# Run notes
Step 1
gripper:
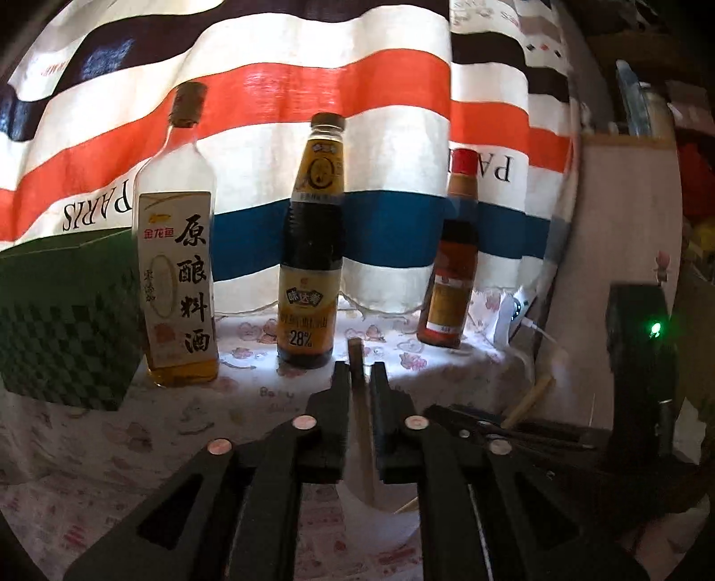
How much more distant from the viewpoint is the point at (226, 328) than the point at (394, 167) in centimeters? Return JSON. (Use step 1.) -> {"answer_cm": 8.9}
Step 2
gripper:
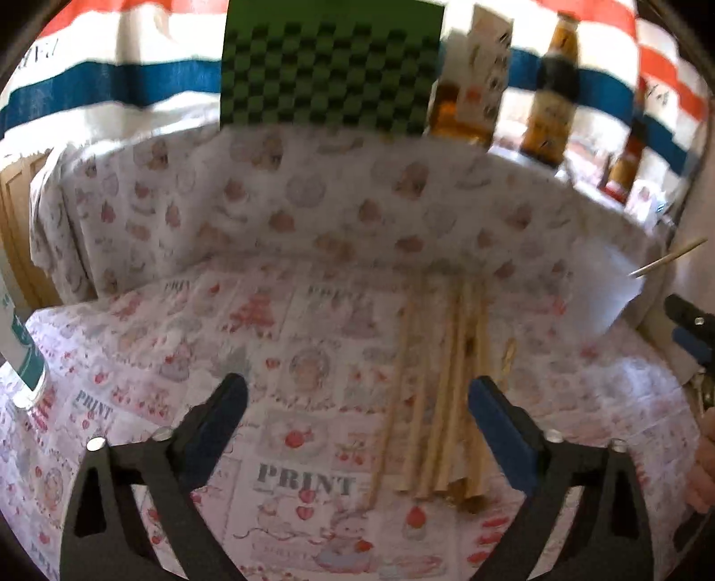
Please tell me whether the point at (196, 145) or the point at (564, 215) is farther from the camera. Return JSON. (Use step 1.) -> {"answer": "point at (564, 215)"}
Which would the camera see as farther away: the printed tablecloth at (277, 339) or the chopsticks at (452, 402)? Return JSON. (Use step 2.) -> {"answer": "printed tablecloth"}
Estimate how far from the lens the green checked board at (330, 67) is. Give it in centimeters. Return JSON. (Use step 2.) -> {"answer_cm": 15.3}
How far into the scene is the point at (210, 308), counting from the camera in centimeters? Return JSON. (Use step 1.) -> {"answer_cm": 20.4}
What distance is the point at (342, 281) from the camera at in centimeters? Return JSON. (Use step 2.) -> {"answer_cm": 26.8}
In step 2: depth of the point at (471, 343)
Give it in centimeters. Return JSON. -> {"answer_cm": 21.8}
